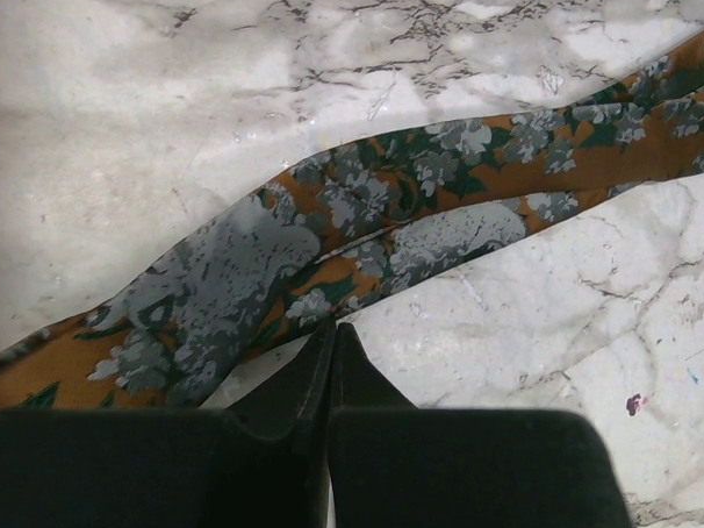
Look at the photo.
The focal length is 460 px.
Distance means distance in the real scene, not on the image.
Prompt: From pixel (519, 286), how far is pixel (189, 233)?
Response: ~0.120 meters.

Prompt: How much larger is the depth of pixel (665, 318) than that of pixel (1, 396)?
Response: ~0.079 meters.

Prompt: Could you tell me how far apart pixel (462, 248) and pixel (174, 133) really are?
Response: ~0.102 meters.

Prompt: I'm wondering how far pixel (1, 396) is from pixel (665, 318).
Response: ~0.243 meters.

